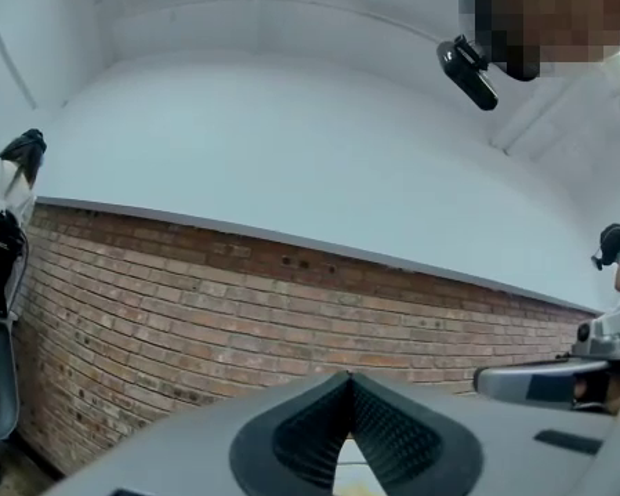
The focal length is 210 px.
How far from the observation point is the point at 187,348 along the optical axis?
71.0 cm

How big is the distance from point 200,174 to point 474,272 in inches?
52.58

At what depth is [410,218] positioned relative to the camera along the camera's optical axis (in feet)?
2.903

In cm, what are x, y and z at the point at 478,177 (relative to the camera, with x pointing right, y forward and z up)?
(112.6, 112.8, 52.1)

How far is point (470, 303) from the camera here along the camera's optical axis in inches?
34.81

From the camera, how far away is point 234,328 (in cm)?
76.1

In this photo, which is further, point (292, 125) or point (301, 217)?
point (292, 125)

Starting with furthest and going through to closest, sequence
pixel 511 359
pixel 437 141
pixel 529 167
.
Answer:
1. pixel 529 167
2. pixel 437 141
3. pixel 511 359

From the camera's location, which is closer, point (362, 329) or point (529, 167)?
point (362, 329)

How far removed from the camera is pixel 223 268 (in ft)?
2.815

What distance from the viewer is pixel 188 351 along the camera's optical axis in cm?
70.7

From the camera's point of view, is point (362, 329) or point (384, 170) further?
point (384, 170)

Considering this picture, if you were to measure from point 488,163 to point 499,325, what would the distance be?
1.235m

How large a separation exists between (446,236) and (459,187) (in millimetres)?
428

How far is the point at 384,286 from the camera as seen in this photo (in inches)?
34.78

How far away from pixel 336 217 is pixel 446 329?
750mm

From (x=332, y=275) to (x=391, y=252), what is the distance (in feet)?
0.888

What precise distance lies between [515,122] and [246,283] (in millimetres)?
2394

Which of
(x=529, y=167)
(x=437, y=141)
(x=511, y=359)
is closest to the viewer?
(x=511, y=359)

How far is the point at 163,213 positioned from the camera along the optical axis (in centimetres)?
80.6

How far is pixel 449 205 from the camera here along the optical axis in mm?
963

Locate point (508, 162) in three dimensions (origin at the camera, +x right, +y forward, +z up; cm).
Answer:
(174.7, 132.9, 84.8)

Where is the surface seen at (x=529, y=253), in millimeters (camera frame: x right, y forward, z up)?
(1420, 920, 4)
